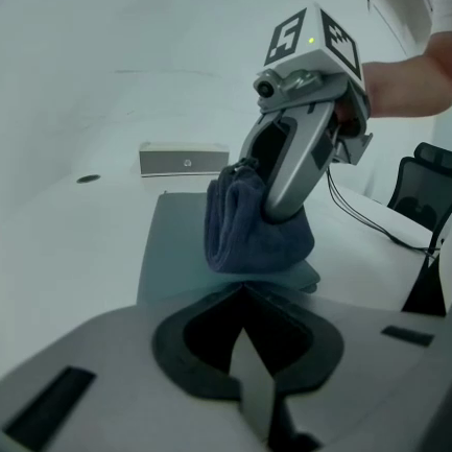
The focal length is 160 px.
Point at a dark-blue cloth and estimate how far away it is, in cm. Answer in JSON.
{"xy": [241, 243], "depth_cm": 9.6}
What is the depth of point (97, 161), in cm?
40.3
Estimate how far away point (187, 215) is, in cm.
19.5
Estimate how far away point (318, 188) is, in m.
0.441
